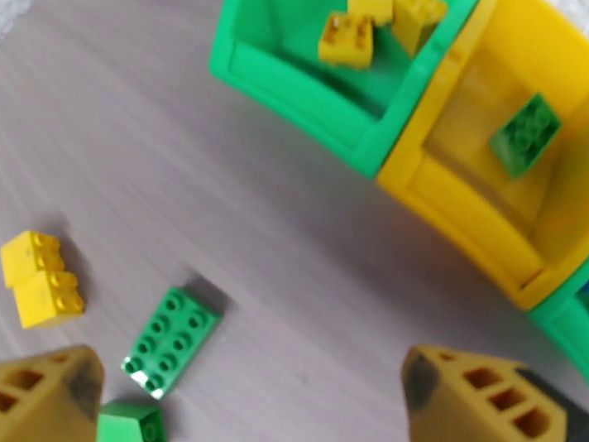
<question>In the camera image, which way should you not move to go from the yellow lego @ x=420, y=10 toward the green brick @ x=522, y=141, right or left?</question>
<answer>left</answer>
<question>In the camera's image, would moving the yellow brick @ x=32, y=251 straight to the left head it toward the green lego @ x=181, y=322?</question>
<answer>no</answer>
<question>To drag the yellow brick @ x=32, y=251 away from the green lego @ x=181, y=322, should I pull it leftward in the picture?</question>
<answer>yes</answer>
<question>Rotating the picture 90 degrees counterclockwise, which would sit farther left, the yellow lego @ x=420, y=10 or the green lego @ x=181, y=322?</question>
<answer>the yellow lego</answer>
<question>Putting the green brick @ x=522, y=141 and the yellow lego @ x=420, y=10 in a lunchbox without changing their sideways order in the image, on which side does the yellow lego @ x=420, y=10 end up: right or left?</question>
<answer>left</answer>
